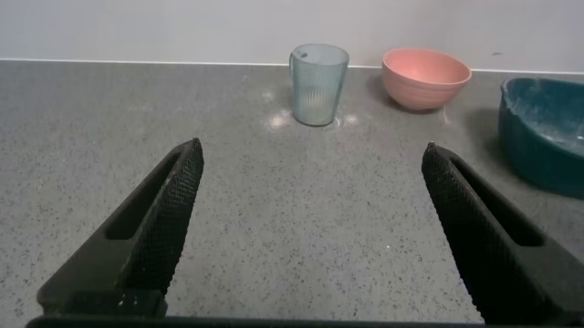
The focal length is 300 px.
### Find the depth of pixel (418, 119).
Approximately 507 mm.

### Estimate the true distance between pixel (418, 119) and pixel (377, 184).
Approximately 193 mm.

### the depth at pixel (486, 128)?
Approximately 493 mm.

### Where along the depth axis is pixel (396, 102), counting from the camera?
Approximately 549 mm.

